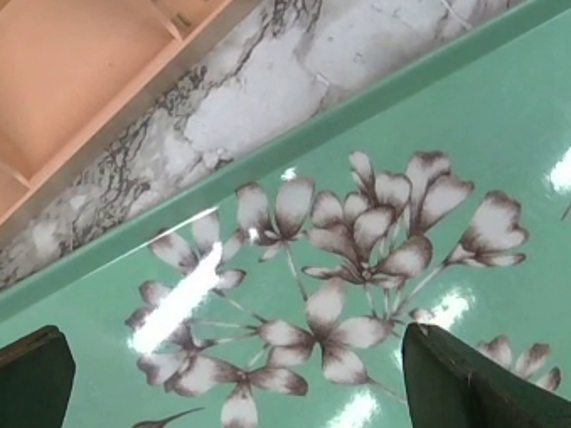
Range to the green floral tray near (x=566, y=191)?
Answer:
The depth of the green floral tray is 27.3 cm.
Does the green floral tray lie left or right of the jaws?
Answer:
In the photo, the green floral tray is found to the right of the gripper.
